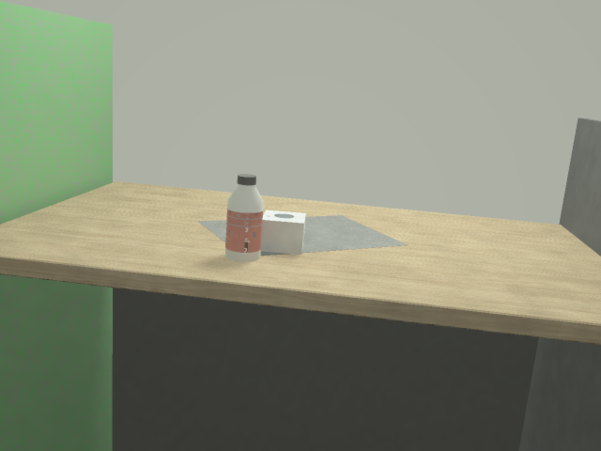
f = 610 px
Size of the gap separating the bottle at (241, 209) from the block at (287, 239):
0.017 metres
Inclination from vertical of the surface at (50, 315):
0°
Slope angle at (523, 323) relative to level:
90°
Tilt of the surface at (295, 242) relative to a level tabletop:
90°
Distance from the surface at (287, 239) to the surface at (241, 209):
0.115 metres
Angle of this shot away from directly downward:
76°
